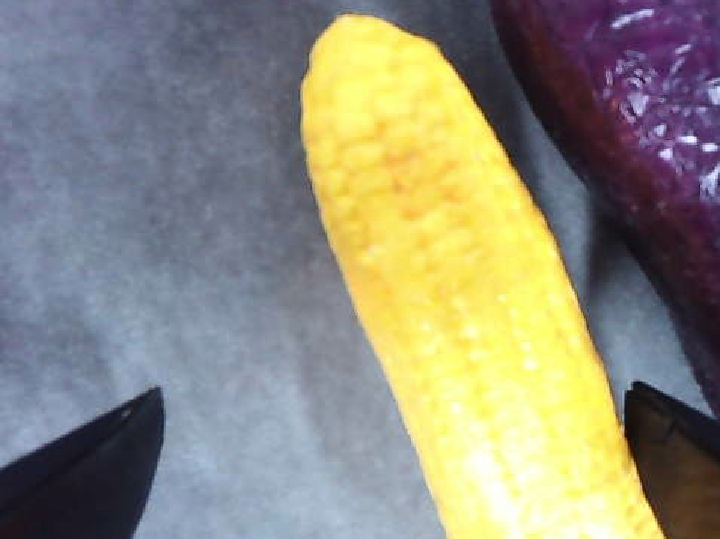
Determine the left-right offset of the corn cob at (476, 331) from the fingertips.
Right 1.3 centimetres.
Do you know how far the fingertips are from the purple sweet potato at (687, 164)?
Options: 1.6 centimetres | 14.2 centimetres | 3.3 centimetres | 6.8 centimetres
6.8 centimetres
